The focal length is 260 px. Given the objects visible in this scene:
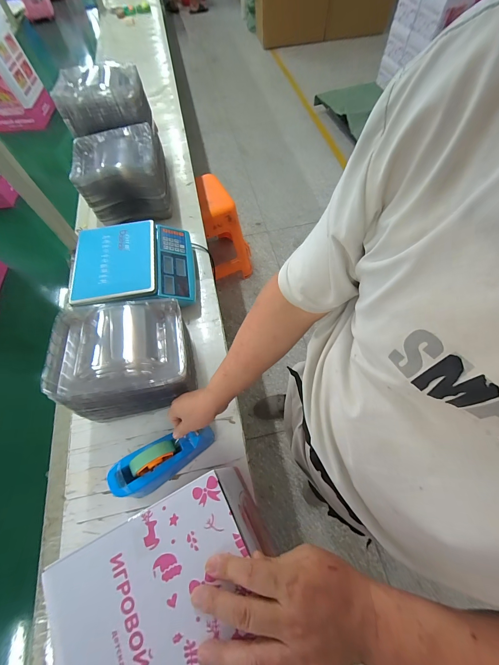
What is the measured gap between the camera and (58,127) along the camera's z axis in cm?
129.8

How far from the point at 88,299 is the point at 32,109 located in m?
1.197

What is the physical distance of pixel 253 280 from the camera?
1.660 m

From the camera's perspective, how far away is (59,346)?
0.534m

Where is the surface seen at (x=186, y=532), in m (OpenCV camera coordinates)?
(-0.068, 0.216, 0.286)

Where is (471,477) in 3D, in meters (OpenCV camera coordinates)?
(0.159, 0.103, 0.189)

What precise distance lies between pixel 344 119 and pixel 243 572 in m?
2.739

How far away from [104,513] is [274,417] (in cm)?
83.3

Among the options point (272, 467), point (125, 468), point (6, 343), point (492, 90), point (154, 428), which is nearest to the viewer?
point (492, 90)

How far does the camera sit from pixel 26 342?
0.869 metres

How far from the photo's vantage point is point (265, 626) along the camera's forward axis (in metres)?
0.232

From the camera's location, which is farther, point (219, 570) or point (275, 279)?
point (275, 279)

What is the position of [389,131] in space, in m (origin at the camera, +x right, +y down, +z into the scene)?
(0.098, -0.141, 0.185)

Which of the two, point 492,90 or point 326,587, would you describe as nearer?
point 492,90

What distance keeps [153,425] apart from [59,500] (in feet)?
0.768

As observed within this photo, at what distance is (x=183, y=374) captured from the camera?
1.709 ft

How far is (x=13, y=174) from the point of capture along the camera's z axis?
64.1 centimetres

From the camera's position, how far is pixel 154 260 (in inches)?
28.79

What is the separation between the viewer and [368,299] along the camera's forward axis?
0.747 feet

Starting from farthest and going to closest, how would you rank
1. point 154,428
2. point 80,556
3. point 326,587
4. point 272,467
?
point 272,467 > point 154,428 > point 80,556 > point 326,587

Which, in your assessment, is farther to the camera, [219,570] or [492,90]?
[219,570]

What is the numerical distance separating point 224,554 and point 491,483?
0.245 metres

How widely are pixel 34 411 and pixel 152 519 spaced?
772mm
